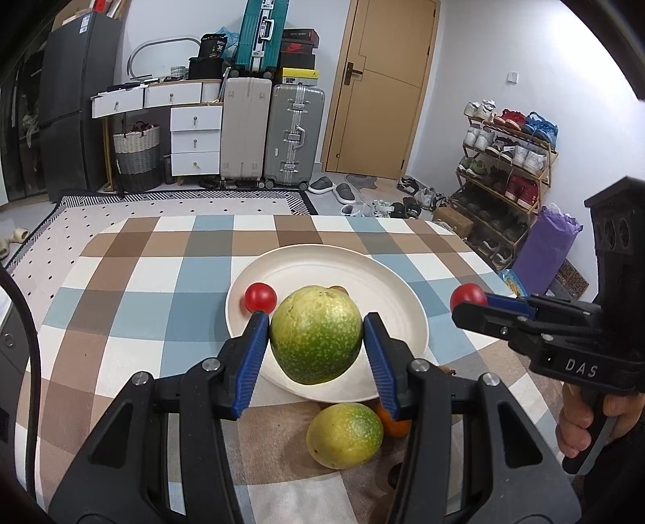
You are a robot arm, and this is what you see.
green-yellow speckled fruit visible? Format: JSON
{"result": true}

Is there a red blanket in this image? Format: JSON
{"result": false}

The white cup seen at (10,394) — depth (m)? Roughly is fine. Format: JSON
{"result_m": null}

